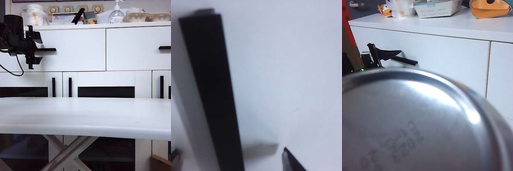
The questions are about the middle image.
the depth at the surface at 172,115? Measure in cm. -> 9.2
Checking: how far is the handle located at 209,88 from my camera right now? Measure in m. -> 0.083
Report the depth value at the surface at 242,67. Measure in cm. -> 8.8
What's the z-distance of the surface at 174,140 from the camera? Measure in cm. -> 10.0
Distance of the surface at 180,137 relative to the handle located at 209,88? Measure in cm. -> 4.0
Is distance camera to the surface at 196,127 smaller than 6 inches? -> yes
